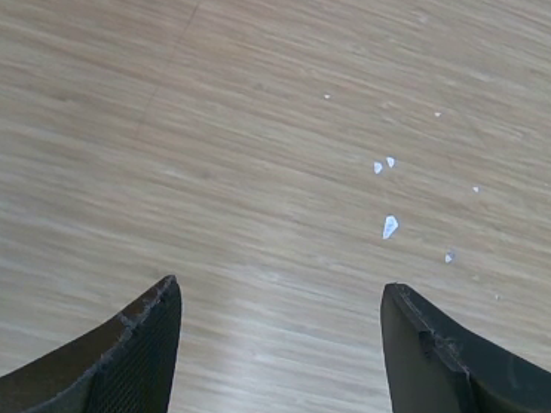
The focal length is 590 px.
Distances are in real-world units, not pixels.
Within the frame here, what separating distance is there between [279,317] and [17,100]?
211mm

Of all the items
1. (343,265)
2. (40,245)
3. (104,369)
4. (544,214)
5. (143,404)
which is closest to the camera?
(104,369)

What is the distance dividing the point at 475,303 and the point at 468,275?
0.065ft

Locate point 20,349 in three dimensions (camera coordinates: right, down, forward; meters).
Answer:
(-0.149, 0.084, 0.342)

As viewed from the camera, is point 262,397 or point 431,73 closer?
point 262,397

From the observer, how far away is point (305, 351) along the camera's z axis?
0.369m

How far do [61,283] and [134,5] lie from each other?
184 mm

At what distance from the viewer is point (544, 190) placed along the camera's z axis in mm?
415

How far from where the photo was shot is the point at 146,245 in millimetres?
363

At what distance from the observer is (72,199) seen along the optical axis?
0.361 metres

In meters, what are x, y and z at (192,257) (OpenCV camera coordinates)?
(-0.052, 0.032, 0.367)

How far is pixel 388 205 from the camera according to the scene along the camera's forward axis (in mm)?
394

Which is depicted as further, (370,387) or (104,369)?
(370,387)

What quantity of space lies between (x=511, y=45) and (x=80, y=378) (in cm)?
42.7

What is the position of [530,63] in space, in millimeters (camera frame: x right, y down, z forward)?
(191, -107, 430)

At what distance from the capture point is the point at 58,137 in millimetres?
366

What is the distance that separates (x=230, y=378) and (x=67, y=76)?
214 millimetres

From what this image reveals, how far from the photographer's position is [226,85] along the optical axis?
389mm

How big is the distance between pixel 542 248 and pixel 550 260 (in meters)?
0.010

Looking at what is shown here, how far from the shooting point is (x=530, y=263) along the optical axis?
15.93 inches

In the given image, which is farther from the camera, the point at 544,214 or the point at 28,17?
the point at 544,214

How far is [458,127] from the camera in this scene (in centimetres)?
41.2

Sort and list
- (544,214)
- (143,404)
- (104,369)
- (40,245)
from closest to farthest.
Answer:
(104,369) < (143,404) < (40,245) < (544,214)
